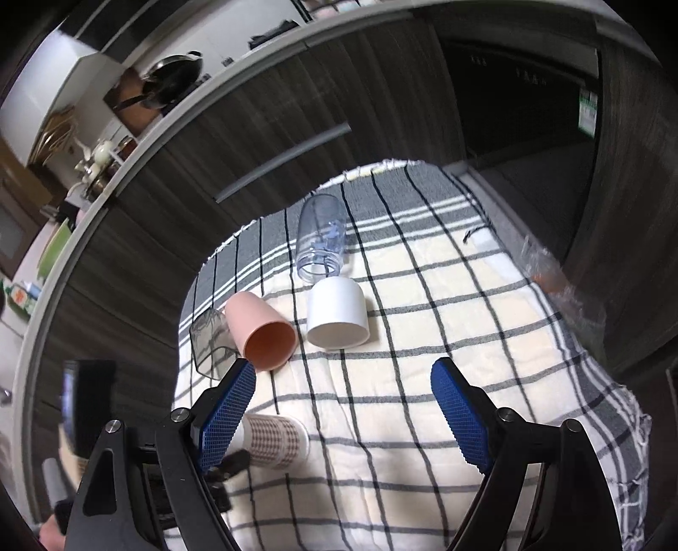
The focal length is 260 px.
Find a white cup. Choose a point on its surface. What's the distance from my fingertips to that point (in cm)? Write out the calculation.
Where the fingertips would meet: pixel (345, 363), depth ≈ 12.9 cm
White cup: pixel (335, 304), depth ≈ 26.2 cm
Forward = object depth - fingertip depth = 26.2 - 12.9 = 13.3 cm
Right of the fingertips ≈ -0.9 cm
Down from the fingertips ≈ -2.3 cm
Straight-line distance = sqrt(forward^2 + right^2 + down^2) = sqrt(13.3^2 + (-0.9)^2 + (-2.3)^2) = 13.5 cm
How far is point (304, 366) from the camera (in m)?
0.31
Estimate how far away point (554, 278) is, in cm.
53.4
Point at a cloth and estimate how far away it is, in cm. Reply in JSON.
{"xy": [384, 479], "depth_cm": 20.5}
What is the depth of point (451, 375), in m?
0.10
